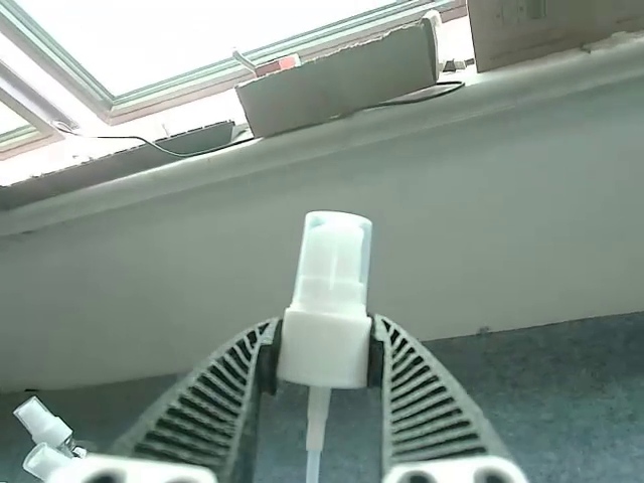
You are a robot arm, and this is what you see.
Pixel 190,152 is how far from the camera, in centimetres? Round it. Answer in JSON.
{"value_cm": 47}
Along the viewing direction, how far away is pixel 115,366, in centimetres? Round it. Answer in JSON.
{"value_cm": 64}
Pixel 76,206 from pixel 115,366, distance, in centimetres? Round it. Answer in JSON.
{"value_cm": 26}
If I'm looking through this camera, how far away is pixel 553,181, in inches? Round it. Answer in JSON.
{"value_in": 17}
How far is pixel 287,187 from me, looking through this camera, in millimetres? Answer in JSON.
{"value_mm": 480}
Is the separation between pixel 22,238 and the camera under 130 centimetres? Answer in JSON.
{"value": true}
